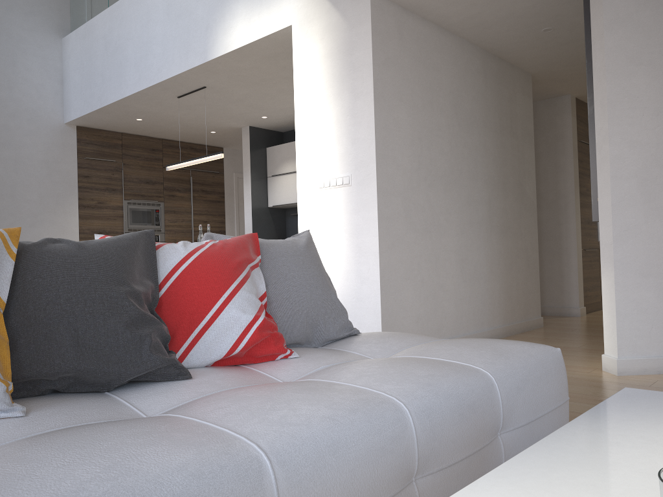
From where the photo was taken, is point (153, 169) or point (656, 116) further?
point (153, 169)

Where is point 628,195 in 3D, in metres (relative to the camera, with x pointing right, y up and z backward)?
(1.74, 0.31, -3.37)

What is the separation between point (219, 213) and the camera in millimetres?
8712

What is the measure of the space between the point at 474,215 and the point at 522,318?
1238 millimetres

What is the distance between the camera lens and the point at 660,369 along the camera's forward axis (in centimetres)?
334

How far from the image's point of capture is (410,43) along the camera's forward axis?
13.5 ft

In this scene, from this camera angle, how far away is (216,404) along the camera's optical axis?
4.02 ft

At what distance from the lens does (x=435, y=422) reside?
52.6 inches

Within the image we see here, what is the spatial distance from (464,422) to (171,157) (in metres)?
7.40

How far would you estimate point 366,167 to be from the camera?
3.83 metres

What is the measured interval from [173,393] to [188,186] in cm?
726

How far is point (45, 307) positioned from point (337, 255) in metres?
2.77

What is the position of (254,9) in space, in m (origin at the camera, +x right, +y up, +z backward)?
(-0.62, 1.92, -4.60)

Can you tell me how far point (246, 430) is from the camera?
1.06m

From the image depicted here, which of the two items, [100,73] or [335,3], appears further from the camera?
[100,73]

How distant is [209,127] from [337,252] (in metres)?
4.17

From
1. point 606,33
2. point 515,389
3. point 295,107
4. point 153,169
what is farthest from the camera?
point 153,169

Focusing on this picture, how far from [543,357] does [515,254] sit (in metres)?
3.58

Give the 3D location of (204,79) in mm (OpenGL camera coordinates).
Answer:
(-1226, 1625, -5532)

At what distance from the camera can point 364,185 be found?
3841 mm

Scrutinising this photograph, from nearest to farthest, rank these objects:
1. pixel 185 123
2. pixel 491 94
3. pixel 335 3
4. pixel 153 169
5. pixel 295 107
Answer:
pixel 335 3
pixel 295 107
pixel 491 94
pixel 185 123
pixel 153 169

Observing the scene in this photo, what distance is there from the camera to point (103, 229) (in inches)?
290

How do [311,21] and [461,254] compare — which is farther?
[461,254]
